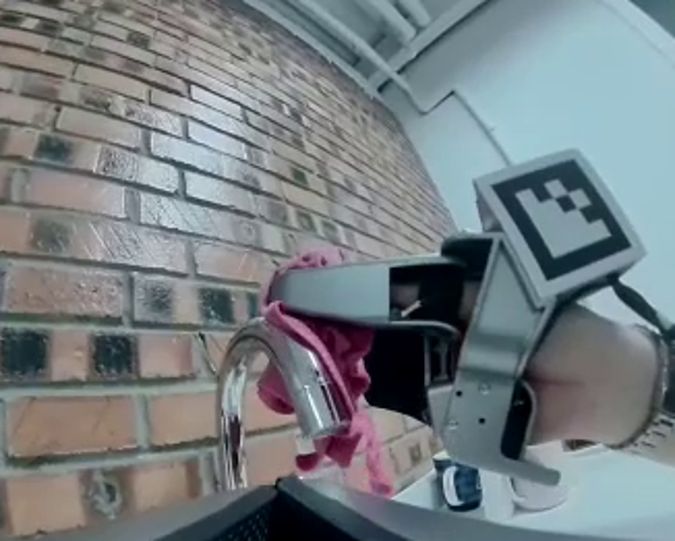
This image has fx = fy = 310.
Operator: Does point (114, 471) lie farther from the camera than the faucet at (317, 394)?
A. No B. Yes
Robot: B
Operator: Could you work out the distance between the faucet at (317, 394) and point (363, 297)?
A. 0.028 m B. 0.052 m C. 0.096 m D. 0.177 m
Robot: B
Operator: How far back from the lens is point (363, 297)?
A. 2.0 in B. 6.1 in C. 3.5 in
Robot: B
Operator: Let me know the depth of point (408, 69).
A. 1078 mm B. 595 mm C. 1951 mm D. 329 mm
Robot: C
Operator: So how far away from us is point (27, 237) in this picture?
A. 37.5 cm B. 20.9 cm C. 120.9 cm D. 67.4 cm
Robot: B
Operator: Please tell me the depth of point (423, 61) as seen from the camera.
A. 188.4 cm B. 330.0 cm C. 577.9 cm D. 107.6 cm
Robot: A
